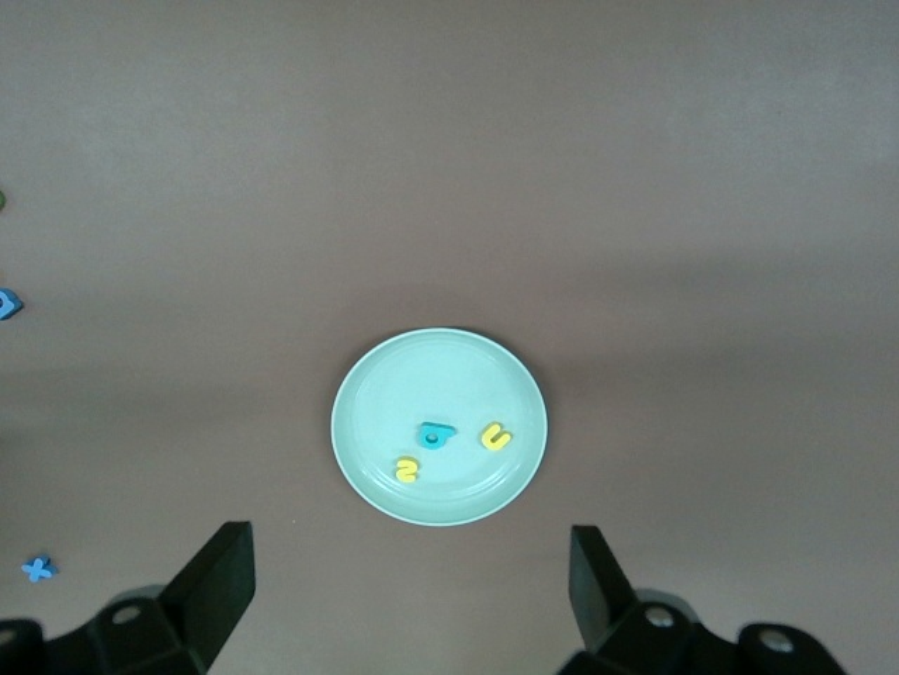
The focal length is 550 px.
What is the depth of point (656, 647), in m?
0.10
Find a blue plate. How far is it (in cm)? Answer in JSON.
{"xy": [438, 418], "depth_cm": 51.6}
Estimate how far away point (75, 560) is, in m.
0.56
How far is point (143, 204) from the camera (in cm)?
46.3
